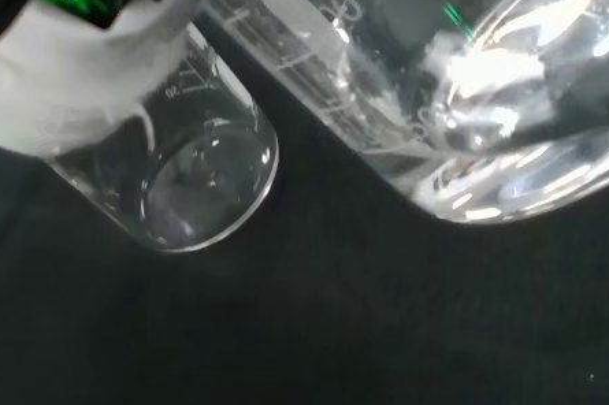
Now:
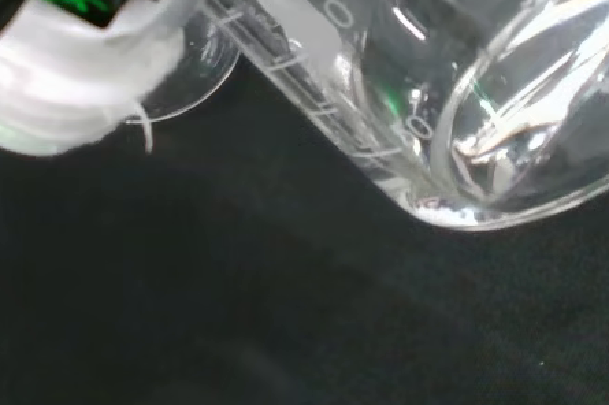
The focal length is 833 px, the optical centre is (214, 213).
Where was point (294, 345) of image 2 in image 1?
out of view
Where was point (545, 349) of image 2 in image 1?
[593, 361]
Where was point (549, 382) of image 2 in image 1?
[603, 394]
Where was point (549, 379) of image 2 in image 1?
[602, 391]
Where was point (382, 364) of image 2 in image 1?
out of view
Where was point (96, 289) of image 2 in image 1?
[166, 400]
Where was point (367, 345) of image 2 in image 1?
[413, 397]
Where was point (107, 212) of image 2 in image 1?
[172, 330]
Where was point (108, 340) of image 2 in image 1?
out of view
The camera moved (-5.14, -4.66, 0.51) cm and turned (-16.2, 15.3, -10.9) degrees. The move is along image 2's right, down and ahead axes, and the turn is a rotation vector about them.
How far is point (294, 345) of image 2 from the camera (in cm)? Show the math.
Same point in image 1: out of view, so can't triangulate
Estimated depth ≈ 22.1 cm
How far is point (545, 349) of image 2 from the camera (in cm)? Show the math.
Same point in image 1: (593, 361)
Lens distortion: small
Without the rotation = (593, 361) rotated by (16.2, -15.3, 10.9) degrees = (335, 164)
Parallax in x = 335 - 545 = -210 px
Pixels from centre = 335 - 214 = 121 px
Depth = (focal length × move right - pixels from centre × move ahead) / parallax = (833 × (-5.14) - 121 × 0.51) / (-210) = (-4281.62 - 61.71) / (-210) = -4343.33 / (-210) = 20.7 cm
